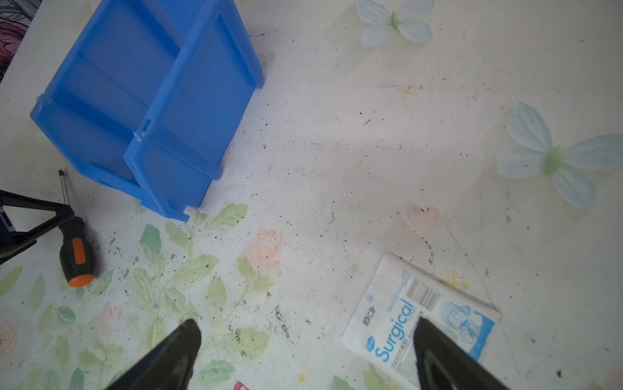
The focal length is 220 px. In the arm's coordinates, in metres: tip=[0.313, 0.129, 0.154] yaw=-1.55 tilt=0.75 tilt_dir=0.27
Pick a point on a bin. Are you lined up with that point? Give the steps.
Bin: at (202, 101)
Going straight down, the gripper lands at: (333, 290)
Gap right in the image ≈ -0.126 m
Gap up in the image ≈ 0.185 m
Image right, in the arm's axes = (cos(yaw), sin(yaw)) = (cos(-1.55), sin(-1.55)) = (0.021, -1.000)
Image up, in the arm's axes = (-sin(yaw), cos(yaw)) = (1.000, 0.021)
Move = gap right * image right + gap up * image up = -0.126 * (0.021, -1.000) + 0.185 * (1.000, 0.021) = (0.182, 0.130) m
Goal = tip + move = (0.313, 0.129) + (0.182, 0.130) = (0.495, 0.259) m
Length of the move = sqrt(0.182^2 + 0.130^2) = 0.224 m
Lined up (within 0.02 m)? 0.224 >= 0.02, so no
